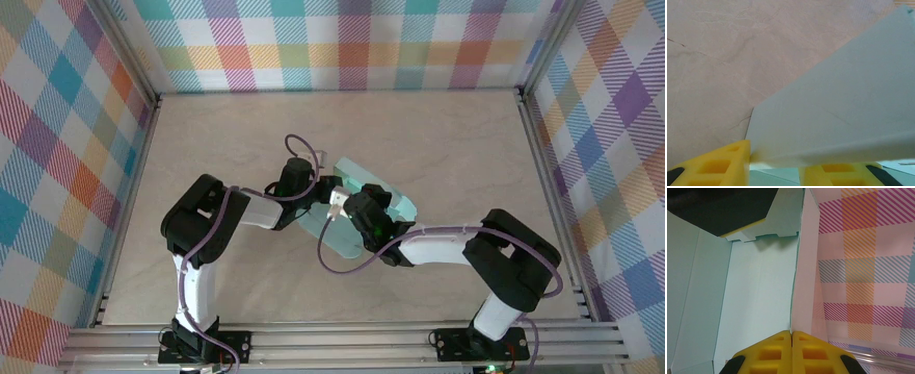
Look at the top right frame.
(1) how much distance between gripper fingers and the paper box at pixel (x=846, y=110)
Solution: About 5.2 cm.
